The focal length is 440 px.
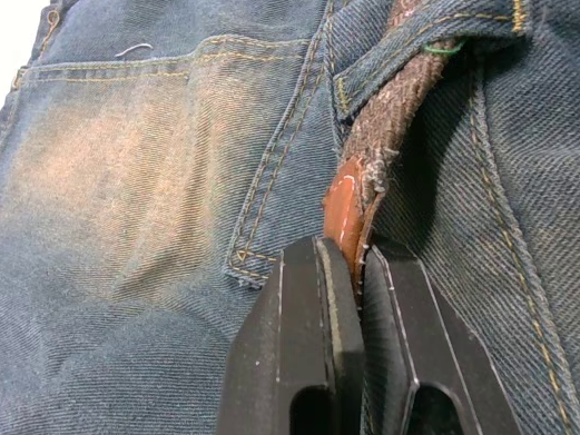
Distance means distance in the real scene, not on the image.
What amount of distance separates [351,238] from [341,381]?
28 mm

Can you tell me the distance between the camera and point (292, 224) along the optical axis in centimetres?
12.1

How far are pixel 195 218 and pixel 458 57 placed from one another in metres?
0.090

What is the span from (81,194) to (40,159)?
0.143 ft

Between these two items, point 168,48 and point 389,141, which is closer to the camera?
point 389,141

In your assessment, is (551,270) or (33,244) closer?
(551,270)

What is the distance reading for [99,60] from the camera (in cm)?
21.5

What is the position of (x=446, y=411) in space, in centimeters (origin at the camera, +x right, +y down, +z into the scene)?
(2.0, 2.5, 5.5)

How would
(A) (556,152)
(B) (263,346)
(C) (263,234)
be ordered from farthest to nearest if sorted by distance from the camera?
(C) (263,234)
(A) (556,152)
(B) (263,346)

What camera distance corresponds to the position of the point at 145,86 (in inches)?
7.61

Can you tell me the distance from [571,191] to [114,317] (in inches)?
5.17

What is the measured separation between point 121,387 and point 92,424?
11 mm

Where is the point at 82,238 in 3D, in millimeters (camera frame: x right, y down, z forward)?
(-80, 8, 173)

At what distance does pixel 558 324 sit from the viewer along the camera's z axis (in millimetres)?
78

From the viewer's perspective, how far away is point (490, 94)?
93 mm

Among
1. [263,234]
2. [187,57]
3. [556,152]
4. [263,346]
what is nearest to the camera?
[263,346]

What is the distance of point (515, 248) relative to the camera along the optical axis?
8.4cm

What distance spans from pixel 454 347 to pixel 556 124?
6.0cm

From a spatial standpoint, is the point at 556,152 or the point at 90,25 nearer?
the point at 556,152

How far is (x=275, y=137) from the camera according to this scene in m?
0.135

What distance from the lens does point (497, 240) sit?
3.41 inches

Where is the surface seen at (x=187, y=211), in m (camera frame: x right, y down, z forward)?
(-0.033, -0.002, 0.145)

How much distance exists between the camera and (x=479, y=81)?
93 millimetres
